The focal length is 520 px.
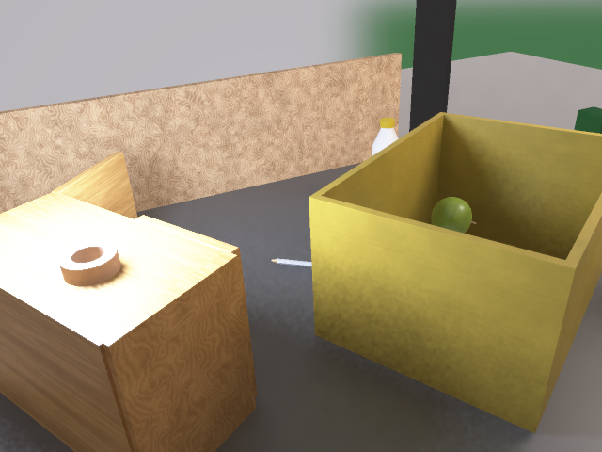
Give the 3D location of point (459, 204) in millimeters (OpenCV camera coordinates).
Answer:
(257, -34, 848)

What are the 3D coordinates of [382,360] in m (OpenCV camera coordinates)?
(0.107, 0.176, 0.685)

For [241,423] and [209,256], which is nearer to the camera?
[209,256]

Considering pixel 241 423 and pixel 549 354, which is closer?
pixel 549 354

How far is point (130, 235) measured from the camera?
1.897 ft

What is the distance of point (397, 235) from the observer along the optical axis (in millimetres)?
586

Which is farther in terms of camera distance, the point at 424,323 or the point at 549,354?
the point at 424,323

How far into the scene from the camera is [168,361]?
0.48 meters

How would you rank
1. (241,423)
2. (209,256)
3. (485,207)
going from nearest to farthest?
1. (209,256)
2. (241,423)
3. (485,207)

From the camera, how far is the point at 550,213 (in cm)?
86.9

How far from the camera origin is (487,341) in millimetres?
573

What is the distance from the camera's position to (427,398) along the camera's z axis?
637mm

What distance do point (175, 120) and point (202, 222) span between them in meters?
0.28

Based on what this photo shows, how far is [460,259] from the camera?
550mm

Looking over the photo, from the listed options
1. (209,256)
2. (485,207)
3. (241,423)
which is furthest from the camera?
(485,207)

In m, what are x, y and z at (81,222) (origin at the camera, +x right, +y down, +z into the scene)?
(-0.262, -0.004, 0.613)

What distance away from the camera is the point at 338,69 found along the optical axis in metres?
1.30

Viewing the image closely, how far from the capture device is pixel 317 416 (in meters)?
0.62

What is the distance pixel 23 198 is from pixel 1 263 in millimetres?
662

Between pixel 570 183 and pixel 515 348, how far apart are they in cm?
39.2

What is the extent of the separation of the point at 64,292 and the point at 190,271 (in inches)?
4.68

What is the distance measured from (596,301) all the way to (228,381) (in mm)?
569

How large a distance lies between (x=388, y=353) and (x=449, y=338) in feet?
0.32
